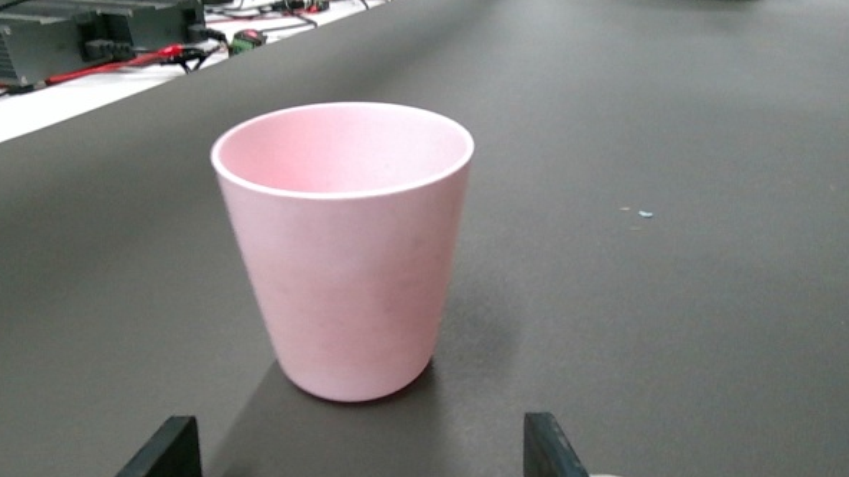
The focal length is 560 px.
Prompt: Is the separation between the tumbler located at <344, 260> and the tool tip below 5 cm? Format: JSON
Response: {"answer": false}

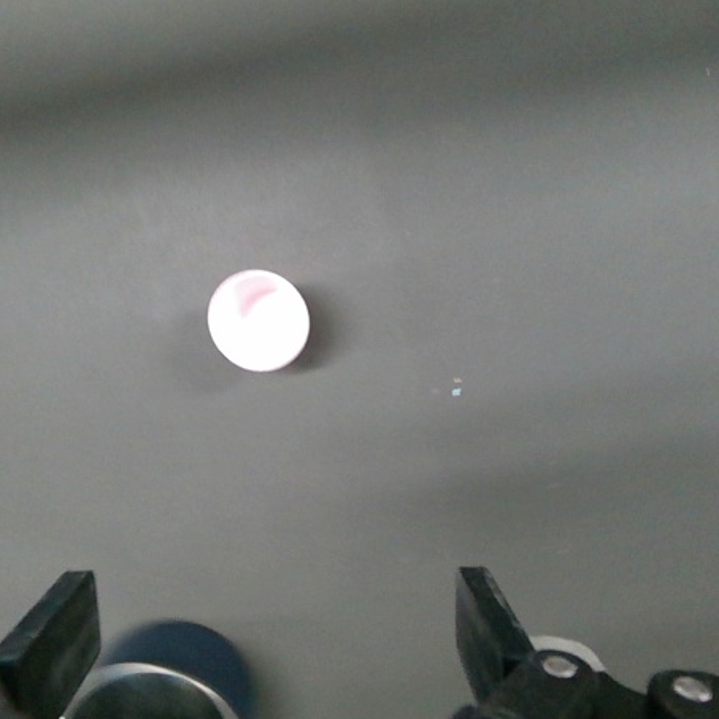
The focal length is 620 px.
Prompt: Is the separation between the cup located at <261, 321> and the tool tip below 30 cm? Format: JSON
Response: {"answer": false}

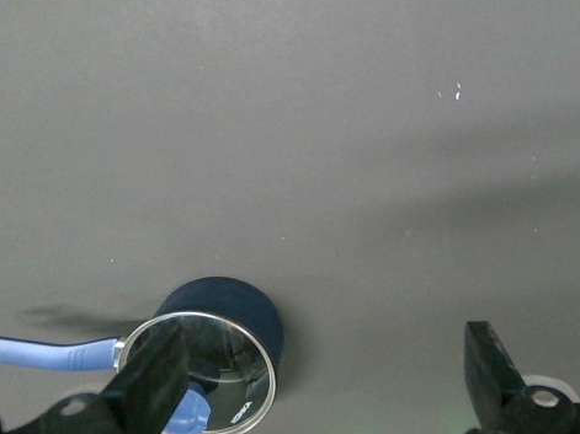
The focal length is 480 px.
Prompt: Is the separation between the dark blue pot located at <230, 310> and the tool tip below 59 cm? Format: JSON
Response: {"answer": true}

